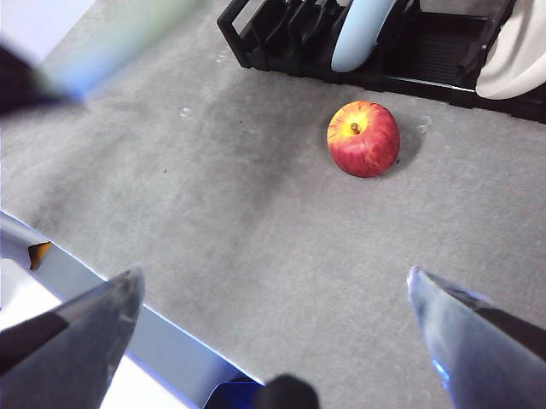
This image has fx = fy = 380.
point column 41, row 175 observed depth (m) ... 0.61
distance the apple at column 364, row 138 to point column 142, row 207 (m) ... 0.30
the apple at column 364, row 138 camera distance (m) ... 0.36
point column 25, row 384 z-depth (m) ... 0.08
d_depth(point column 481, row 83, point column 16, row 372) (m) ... 0.30
